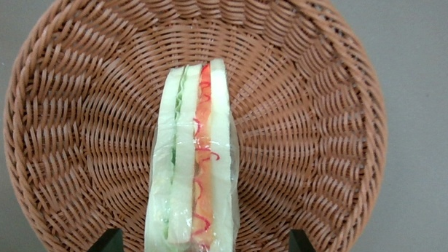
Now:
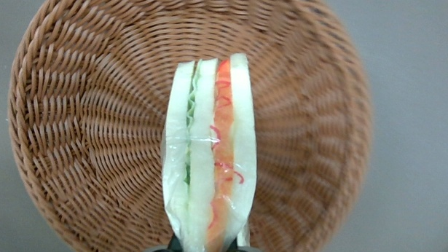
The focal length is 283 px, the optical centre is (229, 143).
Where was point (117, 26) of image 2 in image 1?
[129, 31]
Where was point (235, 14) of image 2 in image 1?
[252, 28]
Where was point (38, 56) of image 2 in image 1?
[43, 55]
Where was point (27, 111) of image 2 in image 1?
[25, 113]
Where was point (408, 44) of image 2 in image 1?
[419, 71]
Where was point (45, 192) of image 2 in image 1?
[37, 201]
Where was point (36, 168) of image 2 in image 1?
[29, 174]
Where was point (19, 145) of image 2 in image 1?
[13, 148]
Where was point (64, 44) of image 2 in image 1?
[72, 45]
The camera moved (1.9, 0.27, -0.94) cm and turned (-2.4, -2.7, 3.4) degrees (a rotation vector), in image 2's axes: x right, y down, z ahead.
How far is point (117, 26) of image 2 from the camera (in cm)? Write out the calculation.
In image 1: (129, 31)
Lens distortion: small
With the camera's turn undone = (129, 31) rotated by (2.4, 2.7, -3.4) degrees = (135, 25)
Disparity in x = 135 - 117 = 18 px
Pixels from centre = 135 - 229 = -94 px
Depth = (focal length * move right - pixels from centre * move ahead) / disparity = (283 * 1.9 - (-94) * (-0.94)) / 18 = (537.7 - 88.36) / 18 = 449.34 / 18 = 25.0 cm
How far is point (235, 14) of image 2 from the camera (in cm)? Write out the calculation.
In image 1: (252, 28)
Lens distortion: small
With the camera's turn undone = (252, 28) rotated by (2.4, 2.7, -3.4) degrees = (259, 12)
Disparity in x = 259 - 235 = 24 px
Pixels from centre = 259 - 229 = 30 px
Depth = (focal length * move right - pixels from centre * move ahead) / disparity = (283 * 1.9 - 30 * (-0.94)) / 24 = (537.7 - (-28.2)) / 24 = 565.9 / 24 = 23.6 cm
